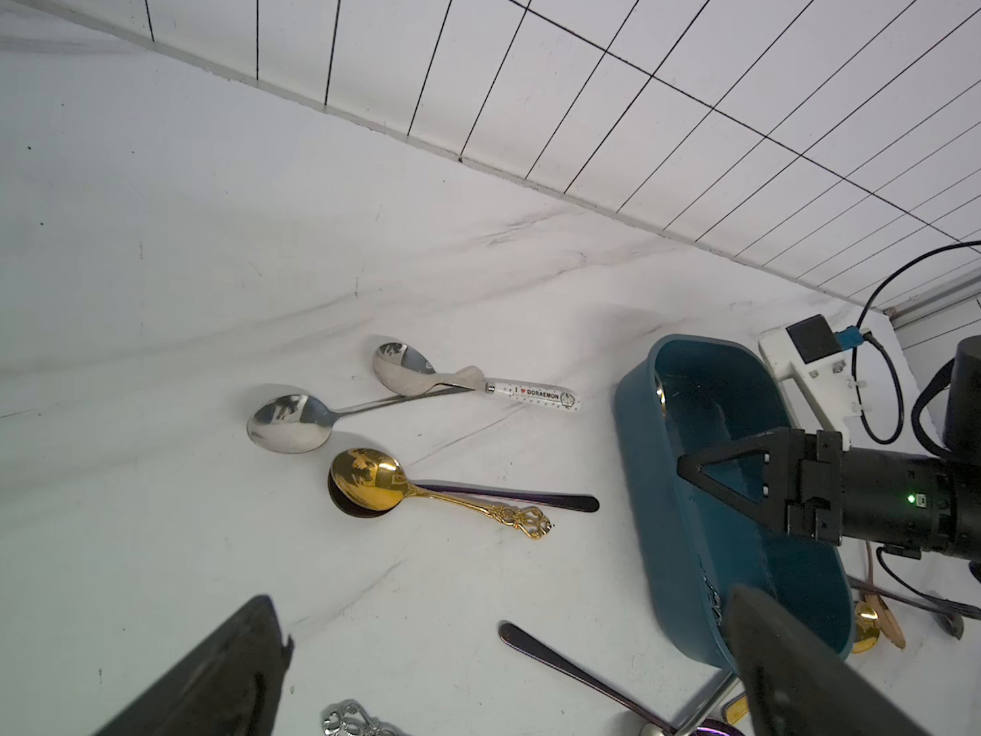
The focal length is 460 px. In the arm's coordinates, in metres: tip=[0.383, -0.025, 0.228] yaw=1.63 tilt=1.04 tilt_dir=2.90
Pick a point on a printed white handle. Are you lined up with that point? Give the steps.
Printed white handle: pixel (523, 391)
Where the gripper would land if lowered straight down: (332, 614)
Offset right in the picture ≈ 0.125 m
Offset up in the picture ≈ 0.150 m
Picture right, in the arm's axes = (cos(yaw), sin(yaw)) = (cos(1.63), sin(1.63)) = (-0.059, 0.998)
Picture up, in the arm's axes = (-sin(yaw), cos(yaw)) = (-0.998, -0.059)
Move = offset right · picture right + offset up · picture up = 0.125 · (-0.059, 0.998) + 0.150 · (-0.998, -0.059) = (-0.157, 0.116) m
Goal = tip + move = (0.383, -0.025) + (-0.157, 0.116) = (0.226, 0.091) m
Distance to move = √((-0.157)² + 0.116²) = 0.195 m
Lined up (within 0.02 m)? 0.195 ≥ 0.02, so no
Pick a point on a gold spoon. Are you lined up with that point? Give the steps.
Gold spoon: pixel (371, 478)
Where the gripper would land if lowered straight down: (332, 614)
Offset right in the picture ≈ 0.009 m
Offset up in the picture ≈ 0.069 m
Picture right, in the arm's axes = (cos(yaw), sin(yaw)) = (cos(1.63), sin(1.63)) = (-0.059, 0.998)
Picture up, in the arm's axes = (-sin(yaw), cos(yaw)) = (-0.998, -0.059)
Move = offset right · picture right + offset up · picture up = 0.009 · (-0.059, 0.998) + 0.069 · (-0.998, -0.059) = (-0.069, 0.005) m
Goal = tip + move = (0.383, -0.025) + (-0.069, 0.005) = (0.314, -0.020) m
Distance to move = √((-0.069)² + 0.005²) = 0.069 m
Lined up (within 0.02 m)? 0.069 ≥ 0.02, so no
